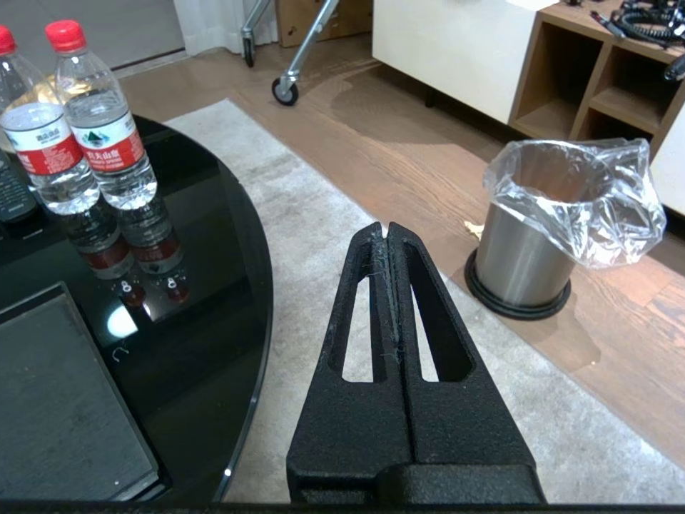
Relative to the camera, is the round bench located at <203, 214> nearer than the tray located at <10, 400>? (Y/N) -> N
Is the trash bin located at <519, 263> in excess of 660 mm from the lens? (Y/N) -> Y
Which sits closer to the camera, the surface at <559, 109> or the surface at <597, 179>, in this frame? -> The surface at <597, 179> is the nearer one.
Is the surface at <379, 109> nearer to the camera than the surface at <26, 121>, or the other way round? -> The surface at <26, 121> is in front.
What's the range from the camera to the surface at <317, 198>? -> It's 1290 mm away.
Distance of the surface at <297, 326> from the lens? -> 993 mm from the camera.
